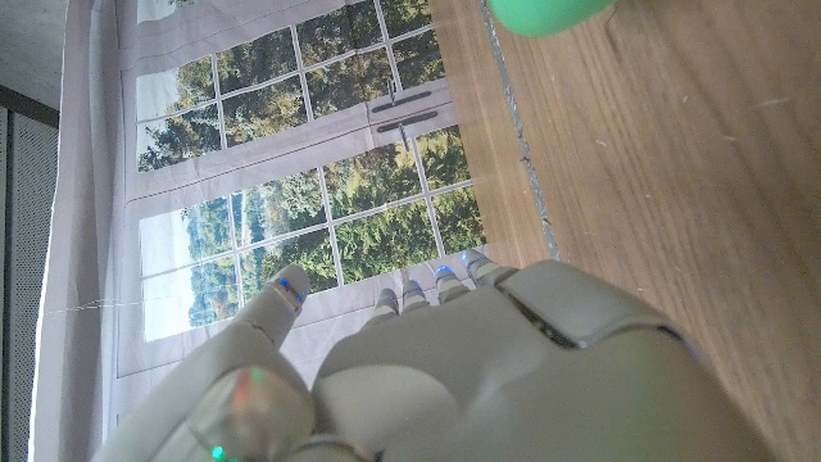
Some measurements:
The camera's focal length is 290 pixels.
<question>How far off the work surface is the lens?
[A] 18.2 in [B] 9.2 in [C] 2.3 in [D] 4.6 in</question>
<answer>[D]</answer>
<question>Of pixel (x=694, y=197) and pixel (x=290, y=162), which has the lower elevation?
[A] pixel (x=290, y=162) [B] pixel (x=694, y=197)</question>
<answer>[B]</answer>
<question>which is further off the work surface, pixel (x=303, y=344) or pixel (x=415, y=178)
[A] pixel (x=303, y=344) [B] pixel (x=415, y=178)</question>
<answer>[A]</answer>
